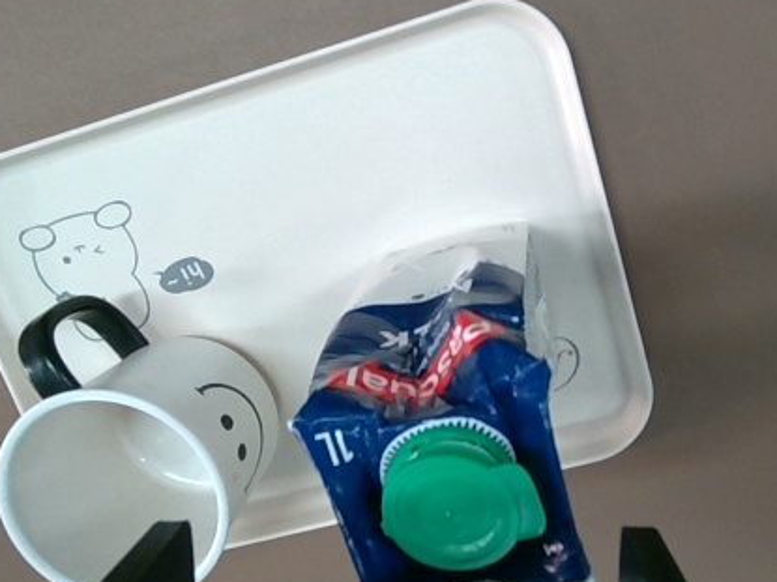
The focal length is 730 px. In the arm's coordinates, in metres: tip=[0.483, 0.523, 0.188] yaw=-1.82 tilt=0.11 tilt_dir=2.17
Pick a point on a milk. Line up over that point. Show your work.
Milk: at (454, 494)
Where the gripper would land: (413, 545)
Offset right in the picture ≈ 0.010 m
Offset up in the picture ≈ 0.017 m
Picture right, in the arm's axes = (cos(yaw), sin(yaw)) = (cos(-1.82), sin(-1.82)) = (-0.247, -0.969)
Picture up, in the arm's axes = (-sin(yaw), cos(yaw)) = (0.969, -0.247)
Move = offset right × picture right + offset up × picture up = 0.010 × (-0.247, -0.969) + 0.017 × (0.969, -0.247) = (0.014, -0.014) m
Goal = tip + move = (0.483, 0.523) + (0.014, -0.014) = (0.497, 0.509) m
Distance to move = √(0.014² + (-0.014)²) = 0.01980 m
Lined up already (within 0.02 m)? 0.01980 < 0.02, so yes
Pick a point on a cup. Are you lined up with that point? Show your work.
Cup: at (120, 457)
Where the gripper would land: (413, 545)
Offset right in the picture ≈ -0.172 m
Offset up in the picture ≈ -0.065 m (measured parallel to the ground, though from here the point appears above the landing spot)
Picture right, in the arm's axes = (cos(yaw), sin(yaw)) = (cos(-1.82), sin(-1.82)) = (-0.247, -0.969)
Picture up, in the arm's axes = (-sin(yaw), cos(yaw)) = (0.969, -0.247)
Move = offset right × picture right + offset up × picture up = -0.172 × (-0.247, -0.969) + (-0.065) × (0.969, -0.247) = (-0.021, 0.183) m
Goal = tip + move = (0.483, 0.523) + (-0.021, 0.183) = (0.462, 0.706) m
Distance to move = √((-0.021)² + 0.183²) = 0.184 m
Lined up (within 0.02 m)? 0.184 ≥ 0.02, so no
